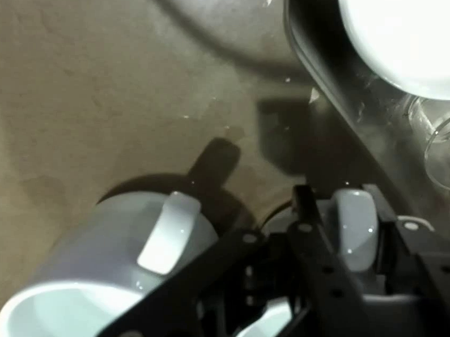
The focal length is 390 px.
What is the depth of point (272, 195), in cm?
20.5
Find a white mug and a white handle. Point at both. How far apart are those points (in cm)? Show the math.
White mug: at (144, 218), depth ~ 18.1 cm
White handle: at (170, 234), depth ~ 16.1 cm
Offset in the image plane ~ 1.8 cm
Depth offset = 18.1 - 16.1 = 2.0 cm
Straight-line distance = sqrt(offset in the image plane**2 + depth offset**2) = sqrt(1.8**2 + 2.0**2) = 2.7 cm
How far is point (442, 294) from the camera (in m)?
0.09
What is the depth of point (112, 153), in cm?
19.5
